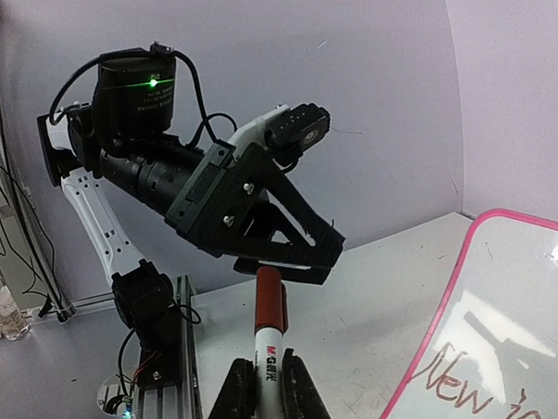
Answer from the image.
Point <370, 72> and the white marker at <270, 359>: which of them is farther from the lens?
Point <370, 72>.
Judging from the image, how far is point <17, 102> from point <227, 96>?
Approx. 437 mm.
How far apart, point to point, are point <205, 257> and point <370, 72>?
Approx. 537 mm.
